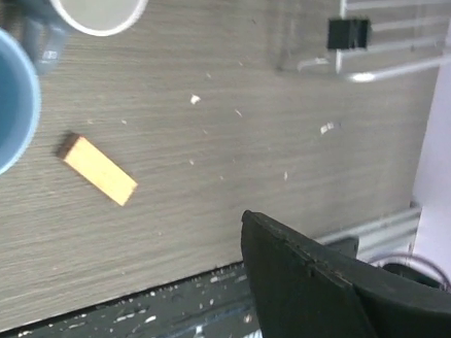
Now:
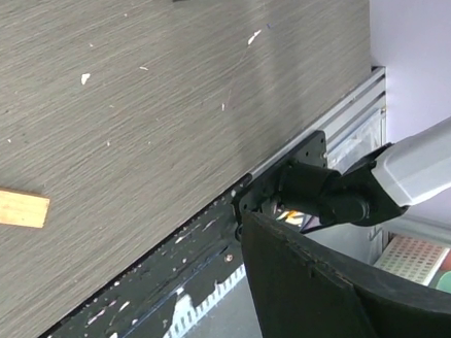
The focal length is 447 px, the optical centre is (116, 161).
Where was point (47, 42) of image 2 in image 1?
[180, 58]
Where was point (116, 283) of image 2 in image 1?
[152, 294]
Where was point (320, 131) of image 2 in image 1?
[355, 239]
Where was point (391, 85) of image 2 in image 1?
[424, 225]
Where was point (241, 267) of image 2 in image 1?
[255, 332]
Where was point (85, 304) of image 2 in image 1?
[122, 300]
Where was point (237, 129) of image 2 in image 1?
[290, 201]
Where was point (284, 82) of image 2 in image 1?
[338, 179]
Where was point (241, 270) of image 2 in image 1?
[254, 336]
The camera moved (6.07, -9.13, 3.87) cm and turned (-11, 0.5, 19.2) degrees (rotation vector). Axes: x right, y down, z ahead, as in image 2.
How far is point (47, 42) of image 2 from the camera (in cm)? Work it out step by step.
Same point in image 1: (180, 58)
Lens distortion: small
Without the rotation = (180, 58) rotated by (11, -0.5, -19.2) degrees = (125, -52)
Shift in y = -52 - 42 = -94 px
Pixels from centre = -52 - 161 = -213 px
Depth = (focal length * move down - pixels from centre * move ahead) / shift = (447 * (-9.13) - (-213) * 3.87) / (-94) = (-4081.11 - (-824.31)) / (-94) = -3256.8 / (-94) = 34.6 cm
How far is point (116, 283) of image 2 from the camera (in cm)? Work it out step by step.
Same point in image 1: (152, 294)
Lens distortion: small
Without the rotation = (152, 294) rotated by (11, -0.5, -19.2) degrees = (173, 188)
Shift in y = 188 - 283 = -95 px
Pixels from centre = 188 - 161 = 27 px
Depth = (focal length * move down - pixels from centre * move ahead) / shift = (447 * (-9.13) - 27 * 3.87) / (-95) = (-4081.11 - 104.49) / (-95) = -4185.6 / (-95) = 44.1 cm
